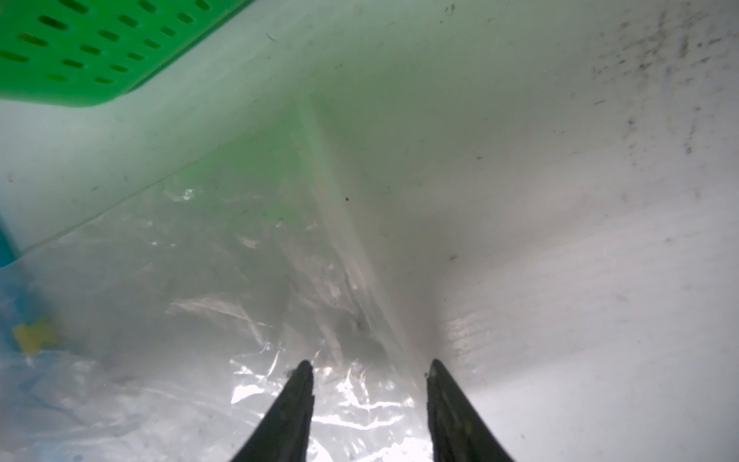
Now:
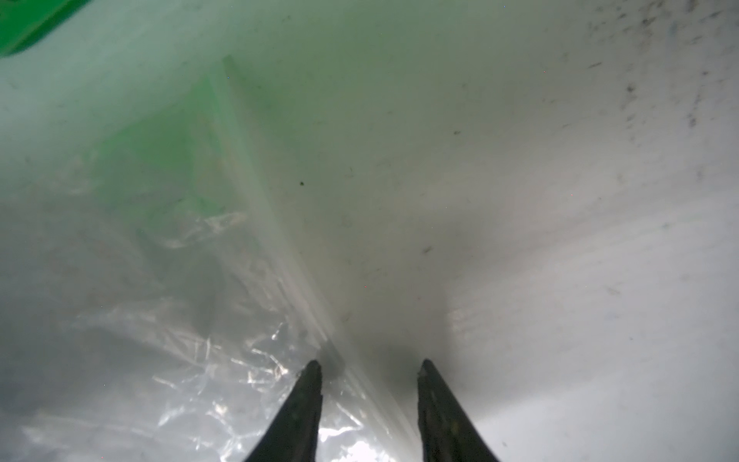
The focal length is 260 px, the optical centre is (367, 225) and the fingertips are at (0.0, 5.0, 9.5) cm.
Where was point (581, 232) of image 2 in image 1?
[589, 244]
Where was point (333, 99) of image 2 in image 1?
[379, 130]
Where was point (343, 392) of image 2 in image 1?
[387, 381]
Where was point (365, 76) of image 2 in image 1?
[404, 111]
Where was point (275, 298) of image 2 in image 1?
[339, 296]
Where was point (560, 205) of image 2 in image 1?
[569, 220]
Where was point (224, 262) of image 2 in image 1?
[297, 261]
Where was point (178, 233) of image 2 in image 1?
[261, 235]
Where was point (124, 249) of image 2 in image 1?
[215, 247]
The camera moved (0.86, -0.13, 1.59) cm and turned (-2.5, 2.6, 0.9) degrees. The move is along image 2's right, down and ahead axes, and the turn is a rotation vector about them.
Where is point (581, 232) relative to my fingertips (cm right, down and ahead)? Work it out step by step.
Same point in image 1: (589, 244)
Lens distortion: small
Corrected for the turn = (589, 244) rotated by (2.5, -2.6, -0.9) degrees = (569, 229)
Shift in x = 569 - 581 = -12 px
Pixels from centre = 569 - 367 = 202 px
Depth = (focal length * move right - pixels from centre * move ahead) / shift = (260 * 0.86 - 202 * 1.59) / (-12) = (223.6 - 321.18) / (-12) = -97.58 / (-12) = 8.1 cm
Right of the camera = (x - centre x) * depth / focal length = (581 - 367) * 8.1 / 260 = 6.7 cm
Down from the camera = (y - centre y) * depth / focal length = (232 - 225) * 8.1 / 260 = 0.2 cm
Offset = (right, down, depth) - fingertips = (6.7, 0.2, 8.1) - (0.0, 5.0, 9.5) = (6.7, -4.8, -1.4) cm
Between the fingers? no
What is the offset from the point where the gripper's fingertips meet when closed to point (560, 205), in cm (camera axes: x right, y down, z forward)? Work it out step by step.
Same point in image 1: (569, 220)
Lens distortion: small
Corrected for the turn = (569, 220) rotated by (2.5, -2.6, -0.9) degrees = (551, 206)
Shift in x = 551 - 560 = -9 px, too small to triangulate
Estimated depth ≈ 8.7 cm
Right of the camera = (x - centre x) * depth / focal length = (560 - 367) * 8.7 / 260 = 6.5 cm
Down from the camera = (y - centre y) * depth / focal length = (205 - 225) * 8.7 / 260 = -0.7 cm
Offset = (right, down, depth) - fingertips = (6.5, -0.7, 8.7) - (0.0, 5.0, 9.5) = (6.5, -5.7, -0.8) cm
Between the fingers? no
